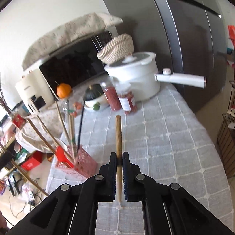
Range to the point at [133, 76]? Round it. approximately 0.39 metres
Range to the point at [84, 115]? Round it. approximately 0.56 metres
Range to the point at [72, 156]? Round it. approximately 0.25 metres
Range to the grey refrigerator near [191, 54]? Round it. approximately 0.40 metres
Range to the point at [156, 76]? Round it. approximately 0.41 metres
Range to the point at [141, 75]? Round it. approximately 0.39 metres
